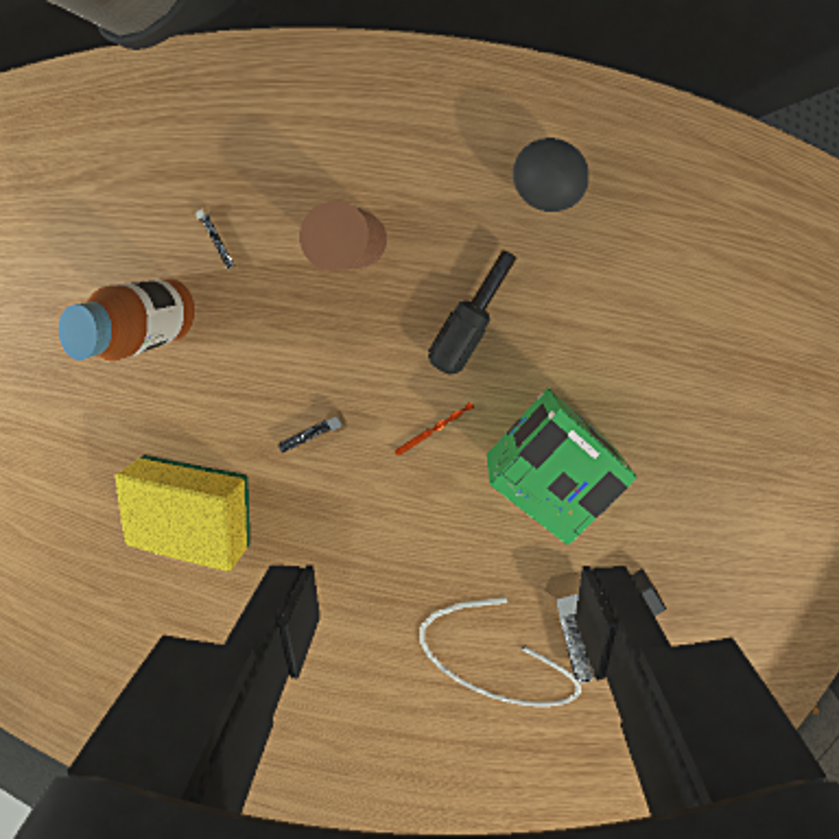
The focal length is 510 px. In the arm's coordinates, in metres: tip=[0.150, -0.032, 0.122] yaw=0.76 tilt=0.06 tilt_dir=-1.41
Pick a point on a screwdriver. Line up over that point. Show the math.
Screwdriver: pixel (468, 322)
Spot straight below the gripper: (459, 385)
Gap right in the image ~ 0.005 m
Gap up in the image ~ 0.042 m
Image right, in the arm's axes = (cos(yaw), sin(yaw)) = (cos(0.76), sin(0.76)) = (0.725, 0.689)
Image up, in the arm's axes = (-sin(yaw), cos(yaw)) = (-0.689, 0.725)
Move = gap right * image right + gap up * image up = 0.005 * (0.725, 0.689) + 0.042 * (-0.689, 0.725) = (-0.025, 0.034) m
Goal = tip + move = (0.150, -0.032) + (-0.025, 0.034) = (0.125, 0.002) m
Distance to move = sqrt((-0.025)**2 + 0.034**2) = 0.042 m
Already lined up (within 0.02 m)? 0.042 >= 0.02, so no
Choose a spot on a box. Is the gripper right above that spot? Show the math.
Box: pixel (558, 468)
Spot straight below the gripper: (459, 385)
Gap right in the image ~ 0.057 m
Gap up in the image ~ -0.035 m
Image right, in the arm's axes = (cos(yaw), sin(yaw)) = (cos(0.76), sin(0.76)) = (0.725, 0.689)
Image up, in the arm's axes = (-sin(yaw), cos(yaw)) = (-0.689, 0.725)
Move = gap right * image right + gap up * image up = 0.057 * (0.725, 0.689) + (-0.035) * (-0.689, 0.725) = (0.065, 0.014) m
Goal = tip + move = (0.150, -0.032) + (0.065, 0.014) = (0.215, -0.018) m
Distance to move = sqrt(0.065**2 + 0.014**2) = 0.066 m
Lined up (within 0.02 m)? 0.066 >= 0.02, so no
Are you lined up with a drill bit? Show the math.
Drill bit: pixel (433, 429)
Spot straight below the gripper: (459, 385)
Gap right in the image ~ -0.016 m
Gap up in the image ~ -0.028 m
Image right, in the arm's axes = (cos(yaw), sin(yaw)) = (cos(0.76), sin(0.76)) = (0.725, 0.689)
Image up, in the arm's axes = (-sin(yaw), cos(yaw)) = (-0.689, 0.725)
Move = gap right * image right + gap up * image up = -0.016 * (0.725, 0.689) + (-0.028) * (-0.689, 0.725) = (0.008, -0.031) m
Goal = tip + move = (0.150, -0.032) + (0.008, -0.031) = (0.158, -0.063) m
Distance to move = sqrt(0.008**2 + (-0.031)**2) = 0.032 m
Lined up (within 0.02 m)? 0.032 >= 0.02, so no
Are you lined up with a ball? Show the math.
Ball: pixel (551, 175)
Spot straight below the gripper: (459, 385)
Gap right in the image ~ 0.047 m
Gap up in the image ~ 0.124 m
Image right, in the arm's axes = (cos(yaw), sin(yaw)) = (cos(0.76), sin(0.76)) = (0.725, 0.689)
Image up, in the arm's axes = (-sin(yaw), cos(yaw)) = (-0.689, 0.725)
Move = gap right * image right + gap up * image up = 0.047 * (0.725, 0.689) + 0.124 * (-0.689, 0.725) = (-0.051, 0.122) m
Goal = tip + move = (0.150, -0.032) + (-0.051, 0.122) = (0.099, 0.090) m
Distance to move = sqrt((-0.051)**2 + 0.122**2) = 0.132 m
Lined up (within 0.02 m)? 0.132 >= 0.02, so no
